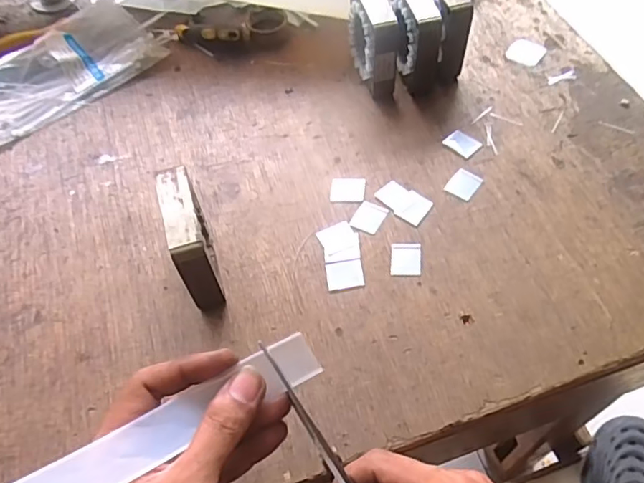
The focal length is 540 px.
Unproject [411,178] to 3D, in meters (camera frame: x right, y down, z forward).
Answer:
(0.073, -0.051, 0.441)

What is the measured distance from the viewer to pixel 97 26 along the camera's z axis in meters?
0.52

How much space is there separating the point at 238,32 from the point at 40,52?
0.593ft

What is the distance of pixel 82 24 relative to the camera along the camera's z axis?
20.63 inches

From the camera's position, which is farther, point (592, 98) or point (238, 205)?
point (592, 98)

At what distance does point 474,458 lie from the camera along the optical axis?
928mm

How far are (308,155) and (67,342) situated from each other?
23.4 centimetres

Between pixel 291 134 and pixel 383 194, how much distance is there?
104 mm

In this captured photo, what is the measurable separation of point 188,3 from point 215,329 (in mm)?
376

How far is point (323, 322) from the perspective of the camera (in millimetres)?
378

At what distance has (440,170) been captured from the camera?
445 mm

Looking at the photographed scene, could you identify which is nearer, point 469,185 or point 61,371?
point 61,371

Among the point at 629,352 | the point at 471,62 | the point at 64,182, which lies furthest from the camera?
the point at 471,62

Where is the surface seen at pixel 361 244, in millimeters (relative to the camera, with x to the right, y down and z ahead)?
(30, 2, 409)

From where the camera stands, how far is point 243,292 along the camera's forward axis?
0.39 metres

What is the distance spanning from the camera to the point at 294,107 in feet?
1.61

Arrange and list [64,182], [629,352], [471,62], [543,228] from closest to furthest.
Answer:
1. [629,352]
2. [543,228]
3. [64,182]
4. [471,62]

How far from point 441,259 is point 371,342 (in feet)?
0.28

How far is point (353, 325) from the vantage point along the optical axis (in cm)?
37.4

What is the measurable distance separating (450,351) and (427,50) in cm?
25.0

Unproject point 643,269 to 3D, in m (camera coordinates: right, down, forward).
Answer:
(0.230, 0.020, 0.385)

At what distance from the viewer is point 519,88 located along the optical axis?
49.4 cm
